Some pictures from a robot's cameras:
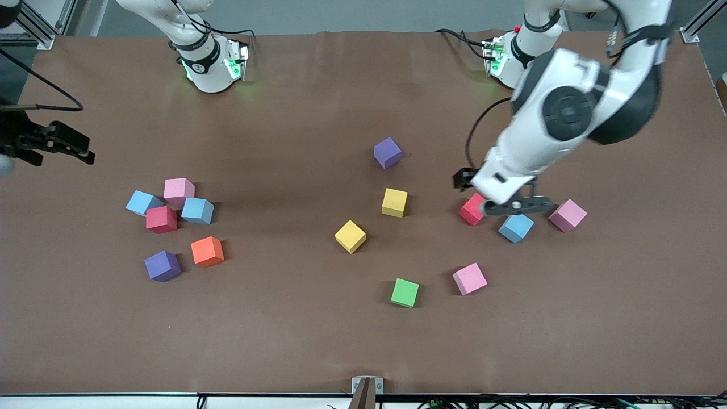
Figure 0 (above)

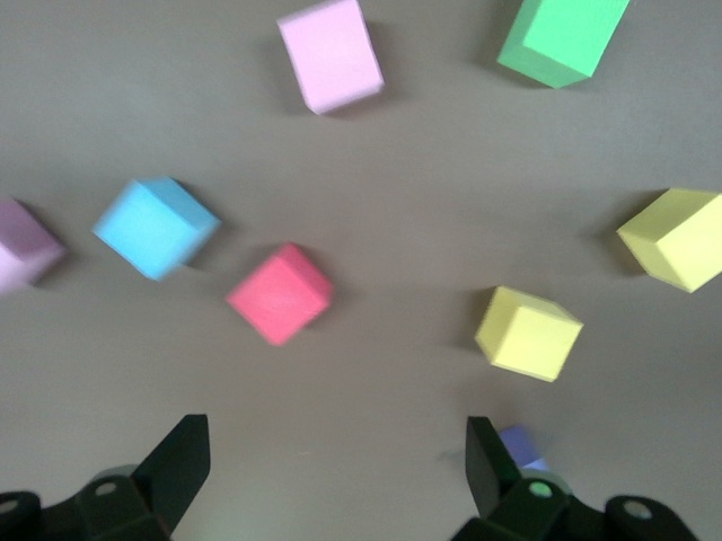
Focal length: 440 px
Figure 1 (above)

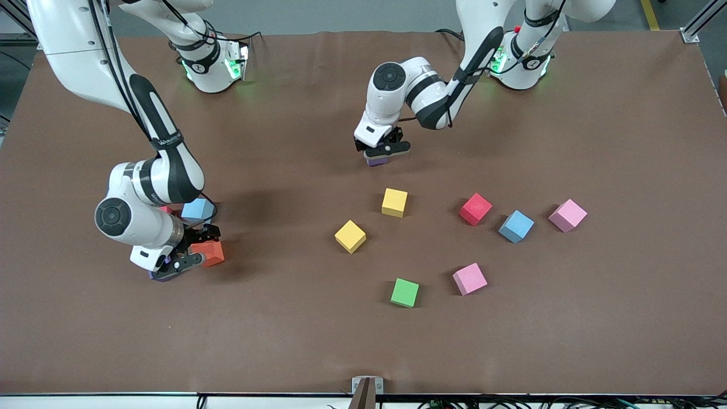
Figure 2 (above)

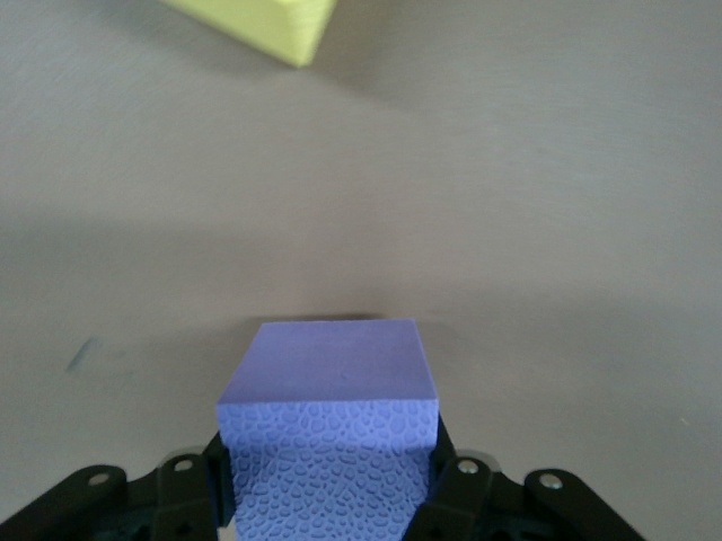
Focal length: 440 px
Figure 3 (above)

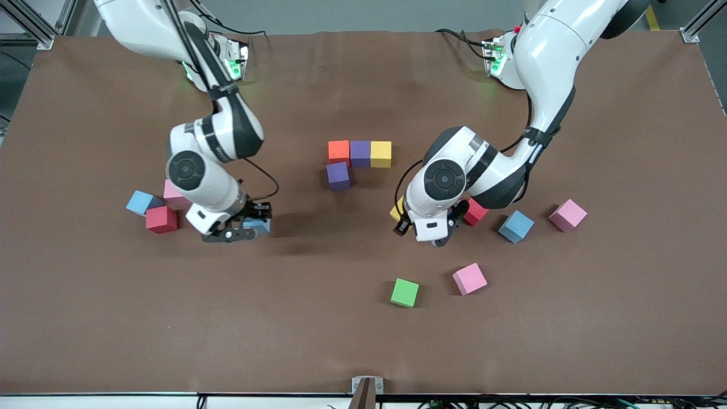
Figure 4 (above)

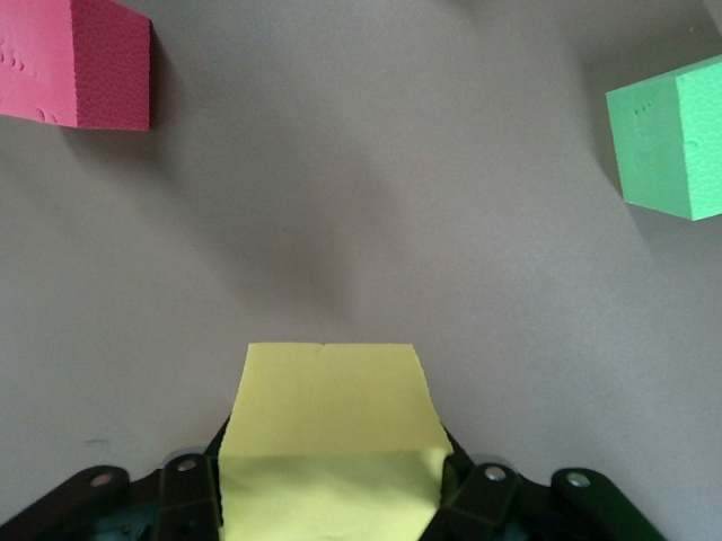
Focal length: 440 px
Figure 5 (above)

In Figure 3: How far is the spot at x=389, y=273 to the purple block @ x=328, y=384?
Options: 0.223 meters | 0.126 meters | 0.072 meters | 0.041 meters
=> 0.072 meters
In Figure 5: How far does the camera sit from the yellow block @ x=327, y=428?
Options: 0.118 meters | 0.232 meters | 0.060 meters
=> 0.118 meters
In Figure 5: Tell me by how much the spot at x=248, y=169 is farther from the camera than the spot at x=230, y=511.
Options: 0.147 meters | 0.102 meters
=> 0.147 meters
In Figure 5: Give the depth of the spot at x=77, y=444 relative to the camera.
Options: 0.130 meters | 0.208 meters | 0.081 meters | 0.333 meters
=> 0.333 meters
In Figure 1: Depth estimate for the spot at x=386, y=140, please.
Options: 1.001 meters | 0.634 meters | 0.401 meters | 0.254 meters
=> 0.401 meters
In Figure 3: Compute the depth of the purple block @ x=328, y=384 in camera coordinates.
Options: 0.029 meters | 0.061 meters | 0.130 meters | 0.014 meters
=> 0.130 meters
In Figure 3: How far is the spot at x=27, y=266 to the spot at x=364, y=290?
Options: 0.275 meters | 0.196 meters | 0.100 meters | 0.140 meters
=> 0.140 meters
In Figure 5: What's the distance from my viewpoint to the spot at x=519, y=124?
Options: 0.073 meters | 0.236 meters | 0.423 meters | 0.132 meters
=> 0.236 meters
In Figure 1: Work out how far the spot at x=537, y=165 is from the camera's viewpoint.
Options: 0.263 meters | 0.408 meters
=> 0.408 meters
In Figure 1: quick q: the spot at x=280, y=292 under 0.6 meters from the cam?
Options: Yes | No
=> Yes
